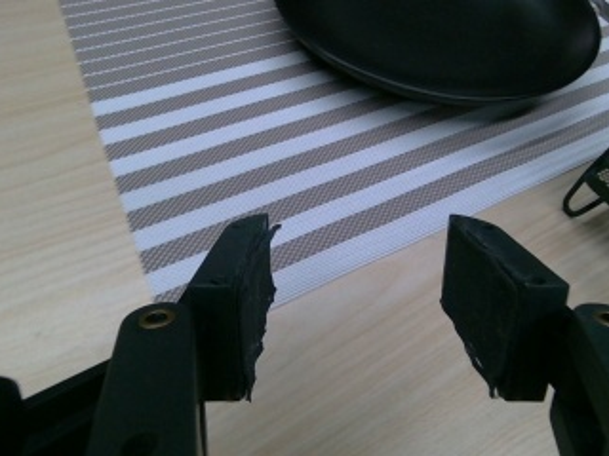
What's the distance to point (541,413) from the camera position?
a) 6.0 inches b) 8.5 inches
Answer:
a
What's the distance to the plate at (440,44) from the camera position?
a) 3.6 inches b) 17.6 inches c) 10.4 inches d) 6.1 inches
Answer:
c
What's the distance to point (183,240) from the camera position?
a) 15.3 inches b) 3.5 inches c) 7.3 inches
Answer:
c
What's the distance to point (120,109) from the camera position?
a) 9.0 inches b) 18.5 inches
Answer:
a
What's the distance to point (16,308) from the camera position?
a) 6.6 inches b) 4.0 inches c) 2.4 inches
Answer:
a
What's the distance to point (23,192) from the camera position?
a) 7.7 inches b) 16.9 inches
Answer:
a
